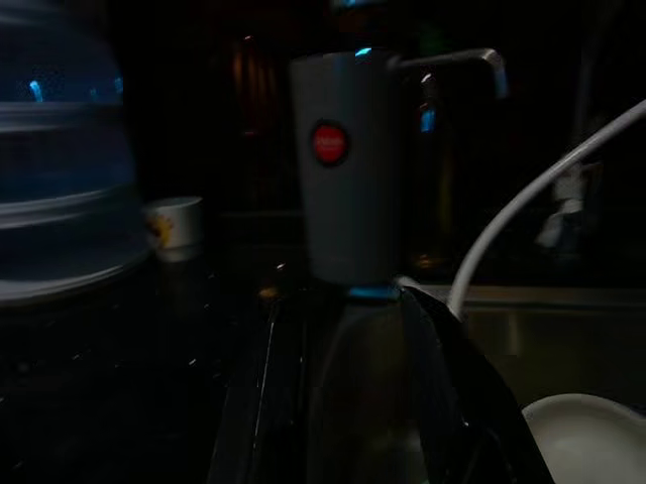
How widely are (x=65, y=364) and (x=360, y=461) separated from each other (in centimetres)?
31.7

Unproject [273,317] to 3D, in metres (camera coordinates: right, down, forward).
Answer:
(-0.011, 0.018, 0.089)

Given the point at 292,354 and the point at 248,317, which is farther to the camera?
the point at 248,317

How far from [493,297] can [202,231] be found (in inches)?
16.52

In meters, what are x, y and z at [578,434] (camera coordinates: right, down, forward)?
(0.274, 0.215, 0.431)

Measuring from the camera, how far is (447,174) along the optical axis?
0.49 metres

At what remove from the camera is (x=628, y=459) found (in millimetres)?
405

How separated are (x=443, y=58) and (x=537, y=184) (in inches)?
5.95

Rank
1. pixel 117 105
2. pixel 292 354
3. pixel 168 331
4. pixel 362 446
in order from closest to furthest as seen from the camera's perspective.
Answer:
pixel 292 354 → pixel 168 331 → pixel 362 446 → pixel 117 105

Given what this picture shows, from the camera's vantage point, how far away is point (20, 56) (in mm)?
481

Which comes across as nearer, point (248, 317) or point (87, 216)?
point (248, 317)

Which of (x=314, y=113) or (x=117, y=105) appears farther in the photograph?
(x=117, y=105)

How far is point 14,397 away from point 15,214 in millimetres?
282

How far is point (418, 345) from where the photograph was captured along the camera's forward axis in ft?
0.29

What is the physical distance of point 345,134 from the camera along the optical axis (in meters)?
0.42

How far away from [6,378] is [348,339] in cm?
30.4

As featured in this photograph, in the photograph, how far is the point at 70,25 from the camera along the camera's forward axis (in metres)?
0.48

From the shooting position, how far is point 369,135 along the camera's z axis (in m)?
0.42

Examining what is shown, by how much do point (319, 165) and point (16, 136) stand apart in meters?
0.37

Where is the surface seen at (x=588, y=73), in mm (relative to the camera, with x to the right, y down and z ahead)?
(297, -179, 452)

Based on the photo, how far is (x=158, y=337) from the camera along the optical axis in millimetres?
372

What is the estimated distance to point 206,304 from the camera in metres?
0.44

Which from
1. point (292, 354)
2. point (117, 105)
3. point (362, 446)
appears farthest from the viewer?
point (117, 105)
